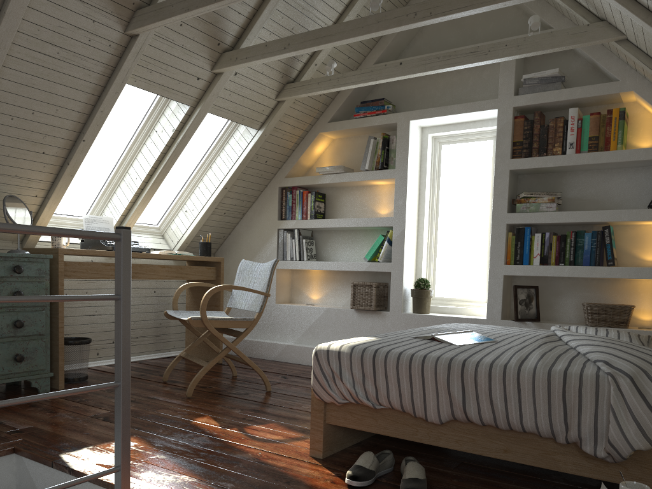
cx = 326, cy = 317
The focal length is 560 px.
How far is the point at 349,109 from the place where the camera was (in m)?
4.24

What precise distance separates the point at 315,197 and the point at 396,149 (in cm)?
76

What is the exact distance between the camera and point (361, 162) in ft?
14.1

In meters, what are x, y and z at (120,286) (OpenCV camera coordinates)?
(-0.58, -0.09, 1.58)

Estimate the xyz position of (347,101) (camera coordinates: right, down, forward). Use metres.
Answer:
(0.16, -1.59, 4.14)

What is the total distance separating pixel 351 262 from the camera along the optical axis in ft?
13.6

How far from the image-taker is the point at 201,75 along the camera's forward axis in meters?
3.28

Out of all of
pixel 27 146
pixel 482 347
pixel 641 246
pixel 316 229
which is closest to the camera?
pixel 482 347

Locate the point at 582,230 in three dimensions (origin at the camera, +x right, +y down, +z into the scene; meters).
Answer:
(1.58, -0.54, 3.46)

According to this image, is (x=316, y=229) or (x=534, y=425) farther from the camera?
(x=316, y=229)

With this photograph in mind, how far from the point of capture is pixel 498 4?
2.38m

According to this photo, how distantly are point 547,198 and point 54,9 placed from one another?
278cm

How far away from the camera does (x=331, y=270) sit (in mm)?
4484

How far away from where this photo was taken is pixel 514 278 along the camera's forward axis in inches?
146

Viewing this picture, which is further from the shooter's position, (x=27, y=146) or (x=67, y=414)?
(x=27, y=146)

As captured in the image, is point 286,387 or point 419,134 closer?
point 286,387

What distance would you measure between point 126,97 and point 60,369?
1.68 metres

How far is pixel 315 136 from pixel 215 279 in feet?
4.35

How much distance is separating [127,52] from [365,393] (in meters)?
2.18

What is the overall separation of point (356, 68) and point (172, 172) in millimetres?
1549

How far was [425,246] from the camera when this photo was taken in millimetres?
4076

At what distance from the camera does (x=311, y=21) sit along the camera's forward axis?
3.44 metres

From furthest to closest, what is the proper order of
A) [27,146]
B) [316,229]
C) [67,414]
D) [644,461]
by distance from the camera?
[316,229]
[27,146]
[67,414]
[644,461]
